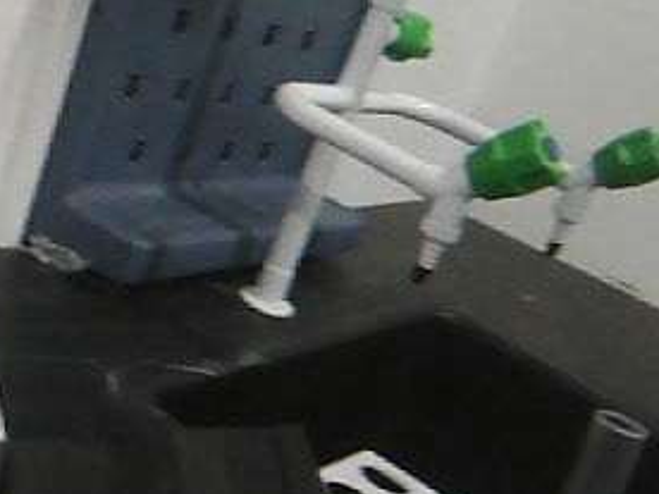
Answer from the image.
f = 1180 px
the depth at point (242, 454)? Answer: Around 10.9 centimetres.
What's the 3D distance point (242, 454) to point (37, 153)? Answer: Around 79.0 centimetres.
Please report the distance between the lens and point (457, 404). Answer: Around 116.3 centimetres.
